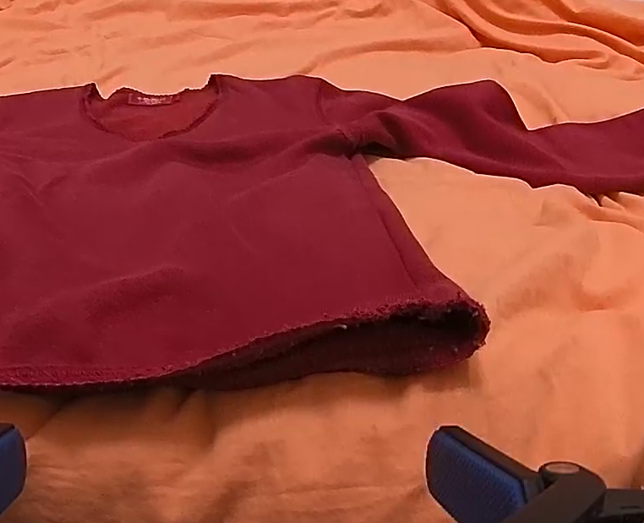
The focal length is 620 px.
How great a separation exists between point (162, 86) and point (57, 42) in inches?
14.69

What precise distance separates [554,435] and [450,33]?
0.898 metres

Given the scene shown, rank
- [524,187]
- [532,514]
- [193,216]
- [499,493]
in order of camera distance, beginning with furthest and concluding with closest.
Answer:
[524,187]
[193,216]
[499,493]
[532,514]

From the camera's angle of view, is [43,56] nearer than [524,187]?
No

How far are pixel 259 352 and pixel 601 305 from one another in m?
0.175

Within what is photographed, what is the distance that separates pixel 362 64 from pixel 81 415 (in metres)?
0.696

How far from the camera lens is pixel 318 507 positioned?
193mm

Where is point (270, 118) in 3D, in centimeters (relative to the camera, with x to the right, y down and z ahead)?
(-4.6, -13.5, 58.5)

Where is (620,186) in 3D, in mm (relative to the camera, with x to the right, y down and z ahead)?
(275, -68, 525)

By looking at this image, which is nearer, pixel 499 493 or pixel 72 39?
pixel 499 493

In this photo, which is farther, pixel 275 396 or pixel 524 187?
pixel 524 187

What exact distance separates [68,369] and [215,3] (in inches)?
38.99

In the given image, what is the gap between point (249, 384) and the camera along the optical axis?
0.216 metres

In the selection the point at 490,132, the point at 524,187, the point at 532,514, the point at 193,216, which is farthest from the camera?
the point at 490,132

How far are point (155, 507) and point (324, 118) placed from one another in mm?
463

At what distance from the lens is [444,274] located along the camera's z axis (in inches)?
11.72

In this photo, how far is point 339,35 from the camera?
932 mm

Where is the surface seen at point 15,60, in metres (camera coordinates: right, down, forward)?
(-0.460, -0.316, 0.847)

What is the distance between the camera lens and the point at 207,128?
57.6cm

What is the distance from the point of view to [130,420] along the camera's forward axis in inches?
8.26

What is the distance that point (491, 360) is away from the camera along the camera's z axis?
21.9 cm

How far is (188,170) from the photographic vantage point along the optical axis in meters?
0.399

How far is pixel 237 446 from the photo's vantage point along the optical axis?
203 millimetres
